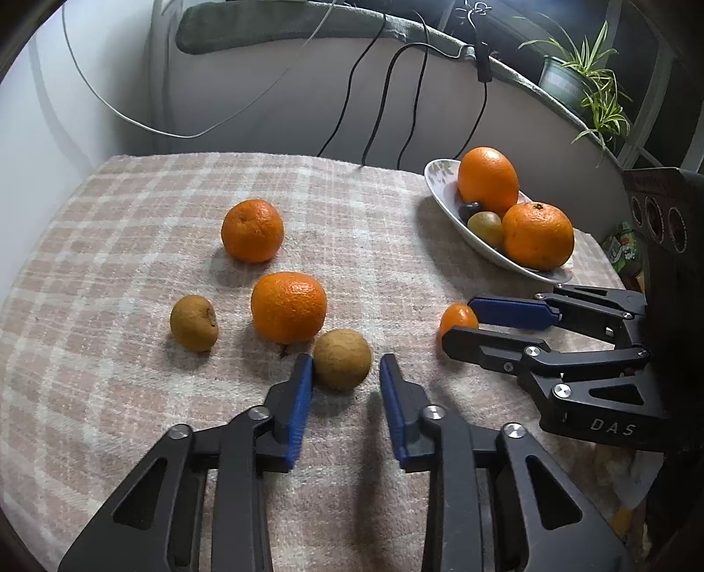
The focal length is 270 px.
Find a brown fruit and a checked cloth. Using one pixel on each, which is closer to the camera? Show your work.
Brown fruit: pixel (342, 359), depth: about 11.1 cm
Checked cloth: pixel (132, 220), depth: about 15.7 cm
Compare the depths: 11.1 < 15.7
Answer: brown fruit
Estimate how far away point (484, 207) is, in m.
0.222
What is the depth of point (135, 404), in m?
0.090
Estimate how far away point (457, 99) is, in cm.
31.5
